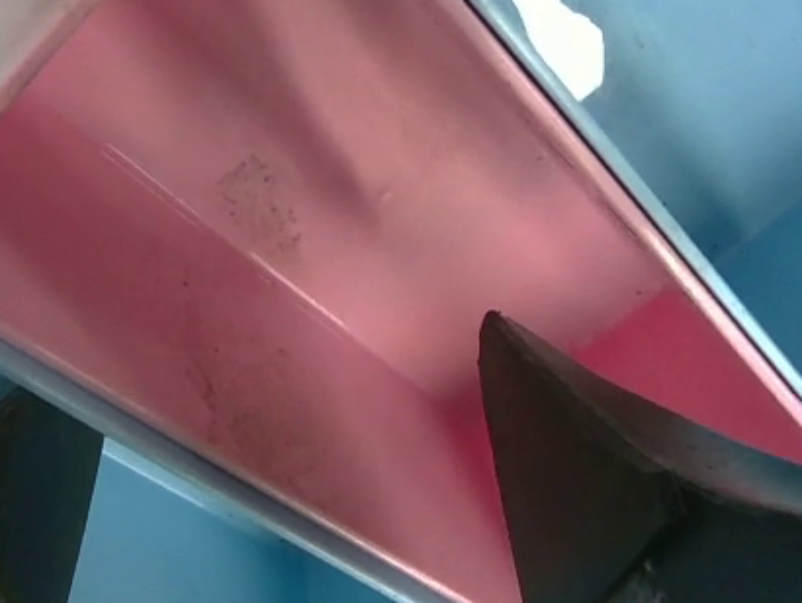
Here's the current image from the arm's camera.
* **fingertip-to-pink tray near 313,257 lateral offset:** 4 millimeters to the right
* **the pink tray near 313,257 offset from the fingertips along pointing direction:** 32 millimeters
